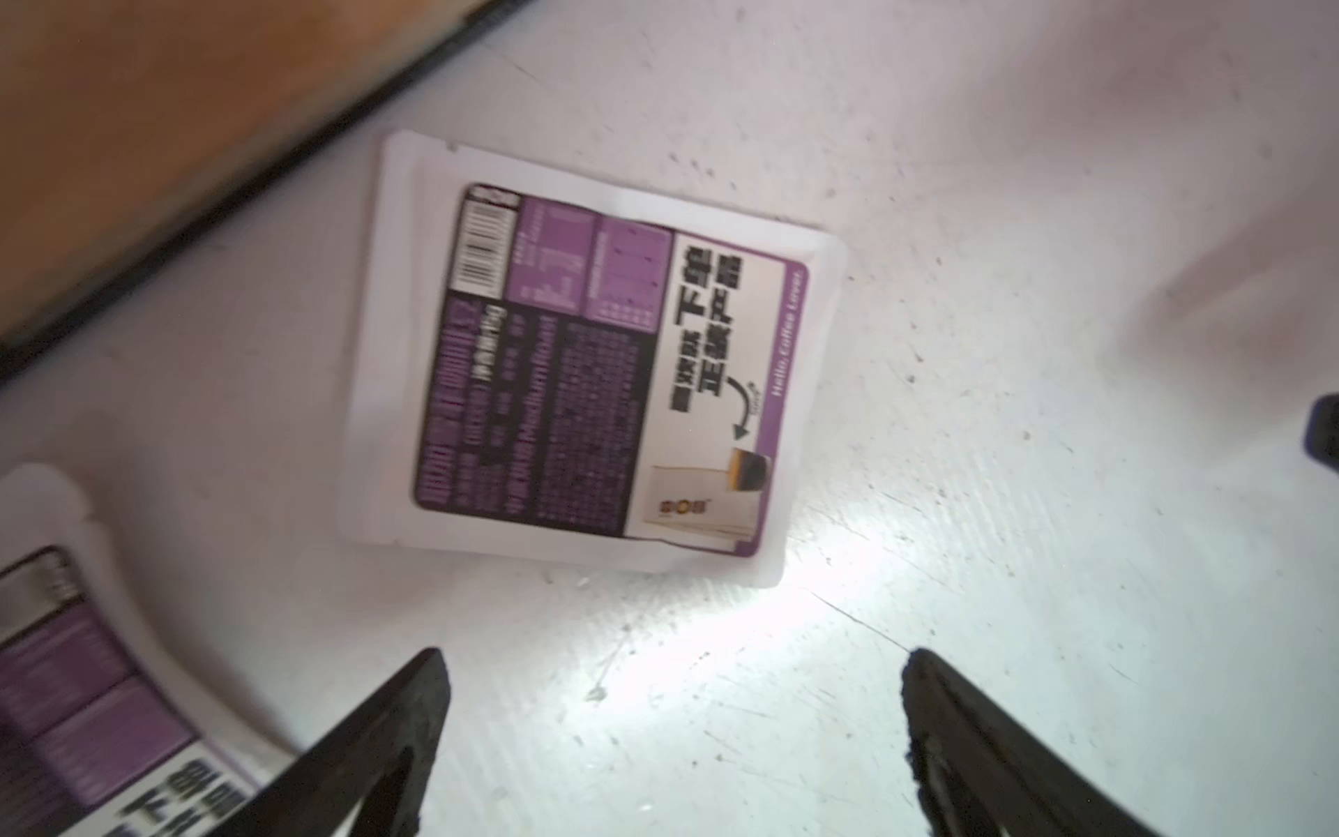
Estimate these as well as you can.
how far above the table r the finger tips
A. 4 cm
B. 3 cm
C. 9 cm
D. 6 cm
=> A
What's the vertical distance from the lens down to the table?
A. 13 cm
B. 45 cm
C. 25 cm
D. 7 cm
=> A
